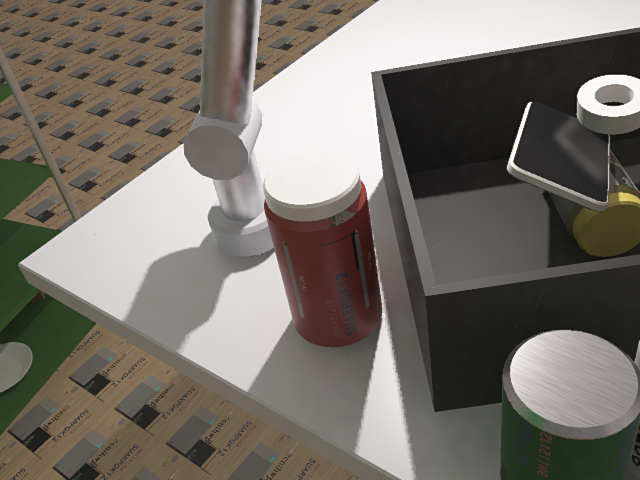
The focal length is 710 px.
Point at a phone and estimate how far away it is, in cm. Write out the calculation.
Pixel: (562, 157)
Edges: (517, 136), (608, 174)
Size in pixels = √((608 - 517)² + (174 - 136)²) = 99 px
True size ≈ 7.5 cm
Distance = focal length · true size / size in pixels = 710 · 7.5 / 99 = 53.8 cm
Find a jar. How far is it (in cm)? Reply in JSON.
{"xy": [324, 246], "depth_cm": 49.5}
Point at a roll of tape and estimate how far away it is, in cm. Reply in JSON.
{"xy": [610, 115], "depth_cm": 59.0}
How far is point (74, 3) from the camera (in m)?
3.234
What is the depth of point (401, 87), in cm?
66.6
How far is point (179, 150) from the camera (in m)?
0.841
